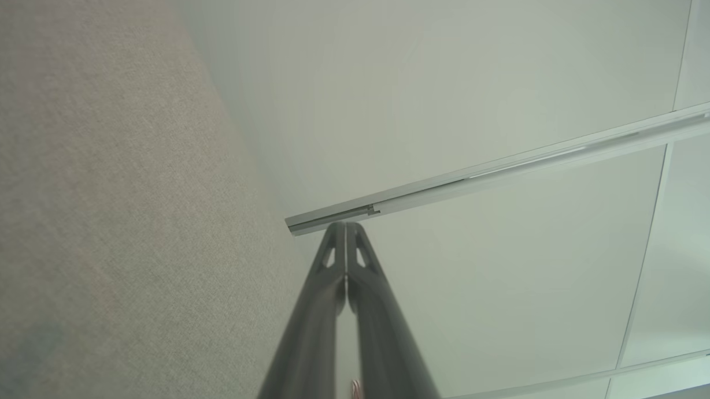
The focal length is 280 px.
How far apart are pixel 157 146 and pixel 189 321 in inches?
5.15

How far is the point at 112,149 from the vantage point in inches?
6.67

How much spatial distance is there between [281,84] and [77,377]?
60.1cm

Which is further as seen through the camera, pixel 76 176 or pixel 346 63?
pixel 346 63

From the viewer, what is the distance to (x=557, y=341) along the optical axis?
3.238 feet

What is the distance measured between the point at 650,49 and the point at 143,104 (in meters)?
0.940

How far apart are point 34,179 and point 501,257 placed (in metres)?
0.937

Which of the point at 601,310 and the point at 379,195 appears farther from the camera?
the point at 601,310

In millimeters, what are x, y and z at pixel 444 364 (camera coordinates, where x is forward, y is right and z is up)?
(1020, 331, -614)

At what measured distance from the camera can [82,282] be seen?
0.132 m

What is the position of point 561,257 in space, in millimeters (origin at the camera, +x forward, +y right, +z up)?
(839, 621, -174)

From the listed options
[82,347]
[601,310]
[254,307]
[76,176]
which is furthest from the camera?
[601,310]

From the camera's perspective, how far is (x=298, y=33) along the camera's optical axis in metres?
0.578

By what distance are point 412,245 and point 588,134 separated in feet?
1.687

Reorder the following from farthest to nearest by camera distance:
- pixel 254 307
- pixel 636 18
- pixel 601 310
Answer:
pixel 601 310
pixel 636 18
pixel 254 307

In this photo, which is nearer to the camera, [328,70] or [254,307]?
[254,307]

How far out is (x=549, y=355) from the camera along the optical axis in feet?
3.321

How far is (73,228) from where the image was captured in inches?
5.29

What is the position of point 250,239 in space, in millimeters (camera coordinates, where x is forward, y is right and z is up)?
(297, -112, -43)

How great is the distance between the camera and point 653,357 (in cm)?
105.5

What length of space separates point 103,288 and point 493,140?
0.743 metres

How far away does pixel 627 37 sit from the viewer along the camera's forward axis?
0.594m

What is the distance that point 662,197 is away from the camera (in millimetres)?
766
